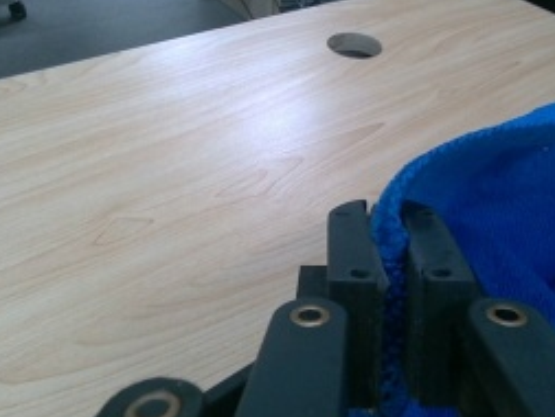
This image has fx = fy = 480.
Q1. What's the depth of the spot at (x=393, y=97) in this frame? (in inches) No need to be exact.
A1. Around 14 in

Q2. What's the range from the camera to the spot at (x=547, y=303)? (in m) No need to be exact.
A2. Around 0.17 m

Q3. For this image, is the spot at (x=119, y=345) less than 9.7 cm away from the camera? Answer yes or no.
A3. No

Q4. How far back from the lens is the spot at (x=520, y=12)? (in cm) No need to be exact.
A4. Around 49 cm

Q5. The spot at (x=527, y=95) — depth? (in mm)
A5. Around 366 mm

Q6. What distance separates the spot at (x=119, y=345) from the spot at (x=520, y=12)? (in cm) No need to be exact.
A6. Around 51 cm

